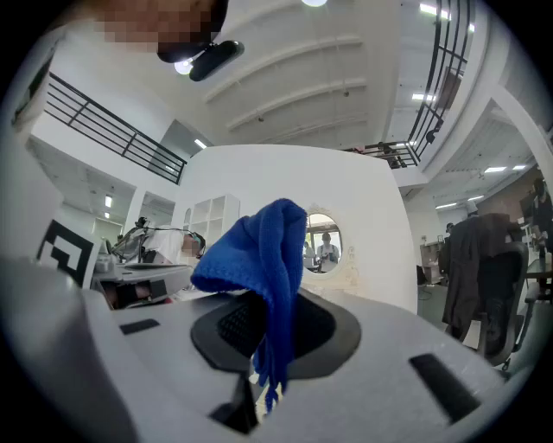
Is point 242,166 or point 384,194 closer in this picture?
point 384,194

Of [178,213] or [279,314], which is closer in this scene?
[279,314]

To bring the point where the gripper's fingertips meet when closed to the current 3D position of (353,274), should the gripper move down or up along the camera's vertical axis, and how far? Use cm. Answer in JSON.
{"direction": "down", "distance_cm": 42.7}

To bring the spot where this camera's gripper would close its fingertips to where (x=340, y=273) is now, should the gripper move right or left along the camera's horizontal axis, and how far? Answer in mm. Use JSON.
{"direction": "right", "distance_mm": 550}

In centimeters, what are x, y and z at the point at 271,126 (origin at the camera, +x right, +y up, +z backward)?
(-22.3, 332.5, -416.7)

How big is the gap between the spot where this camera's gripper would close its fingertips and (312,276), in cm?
114.7

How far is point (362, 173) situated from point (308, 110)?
3842mm

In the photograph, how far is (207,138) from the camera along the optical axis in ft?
12.506

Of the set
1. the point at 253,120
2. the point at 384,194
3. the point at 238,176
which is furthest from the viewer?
the point at 253,120

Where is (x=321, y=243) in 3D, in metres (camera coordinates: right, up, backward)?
(0.414, -0.240, -1.173)

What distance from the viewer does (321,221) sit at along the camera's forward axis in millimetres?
1219

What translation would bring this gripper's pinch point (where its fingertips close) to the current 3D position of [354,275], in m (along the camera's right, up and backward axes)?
(0.655, -0.432, -0.845)

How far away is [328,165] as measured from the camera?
1.328 meters

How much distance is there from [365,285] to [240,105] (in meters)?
5.444

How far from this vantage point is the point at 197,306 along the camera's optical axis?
60 millimetres

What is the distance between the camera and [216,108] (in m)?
3.502

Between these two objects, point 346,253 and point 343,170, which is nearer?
point 346,253

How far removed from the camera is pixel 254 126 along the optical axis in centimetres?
419.7

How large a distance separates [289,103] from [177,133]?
379.0 centimetres

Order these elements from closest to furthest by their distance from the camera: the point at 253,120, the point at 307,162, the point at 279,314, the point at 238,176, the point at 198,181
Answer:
the point at 279,314, the point at 307,162, the point at 238,176, the point at 198,181, the point at 253,120

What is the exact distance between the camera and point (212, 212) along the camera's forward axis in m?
1.618

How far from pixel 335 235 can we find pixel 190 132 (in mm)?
5207

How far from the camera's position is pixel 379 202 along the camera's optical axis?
1.025 meters

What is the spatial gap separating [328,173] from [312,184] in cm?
21.8

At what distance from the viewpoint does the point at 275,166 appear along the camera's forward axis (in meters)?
1.632

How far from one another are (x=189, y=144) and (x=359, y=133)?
619.0cm

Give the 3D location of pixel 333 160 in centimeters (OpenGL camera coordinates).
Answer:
(62.0, 64.6, -132.5)
